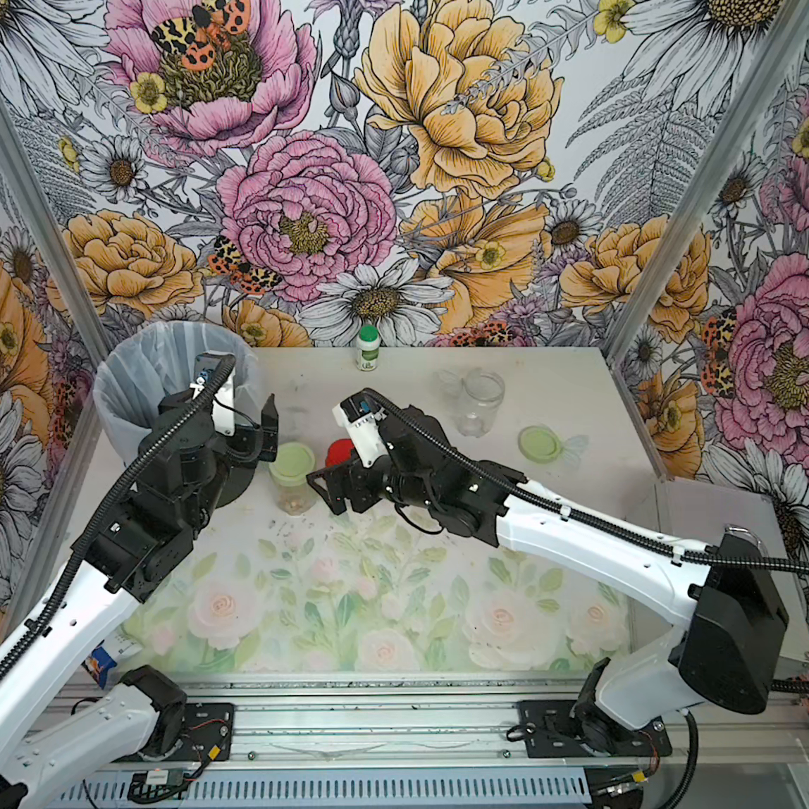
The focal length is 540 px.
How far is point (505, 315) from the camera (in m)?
1.205
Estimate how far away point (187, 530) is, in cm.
50.3
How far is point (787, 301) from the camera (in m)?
0.801
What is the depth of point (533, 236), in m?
1.048
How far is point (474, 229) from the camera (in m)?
1.045
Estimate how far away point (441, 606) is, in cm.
87.1
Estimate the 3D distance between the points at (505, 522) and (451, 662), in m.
0.391
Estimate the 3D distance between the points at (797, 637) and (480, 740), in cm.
43.2
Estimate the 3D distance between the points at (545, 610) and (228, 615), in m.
0.514
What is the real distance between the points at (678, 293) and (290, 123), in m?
0.803
